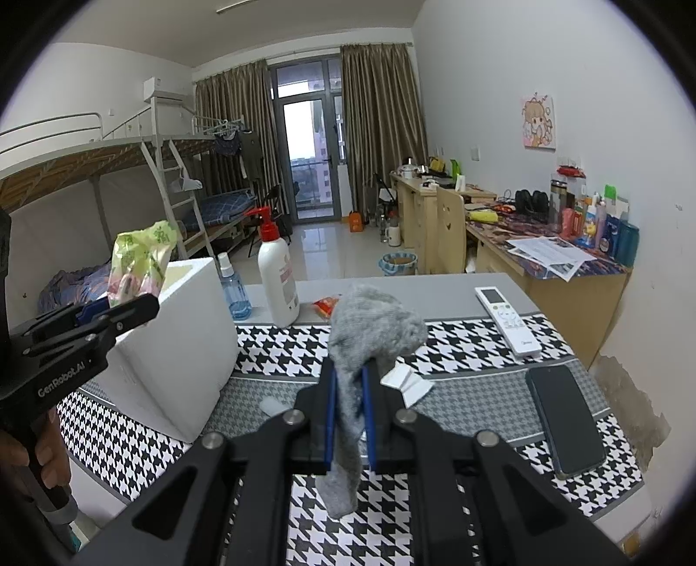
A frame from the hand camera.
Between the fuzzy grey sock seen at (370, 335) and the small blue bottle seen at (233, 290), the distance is 40 cm.
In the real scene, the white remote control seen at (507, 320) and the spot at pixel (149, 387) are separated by 48 cm, point to point.
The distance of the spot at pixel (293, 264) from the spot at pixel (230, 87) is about 303 cm.
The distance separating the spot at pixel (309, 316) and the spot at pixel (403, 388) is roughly 23 cm.
